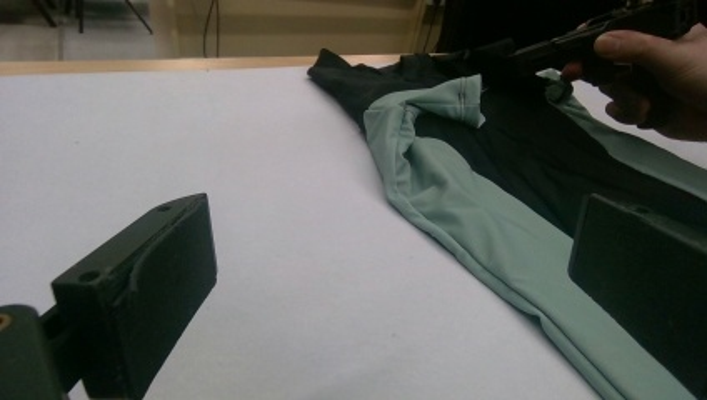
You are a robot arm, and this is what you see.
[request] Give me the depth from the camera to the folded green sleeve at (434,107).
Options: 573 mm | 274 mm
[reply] 274 mm
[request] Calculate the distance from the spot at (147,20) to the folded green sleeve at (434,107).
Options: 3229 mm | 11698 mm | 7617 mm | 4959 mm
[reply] 3229 mm
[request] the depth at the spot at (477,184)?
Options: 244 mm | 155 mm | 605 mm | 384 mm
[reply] 244 mm
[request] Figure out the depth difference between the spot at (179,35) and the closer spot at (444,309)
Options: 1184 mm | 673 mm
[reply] 1184 mm
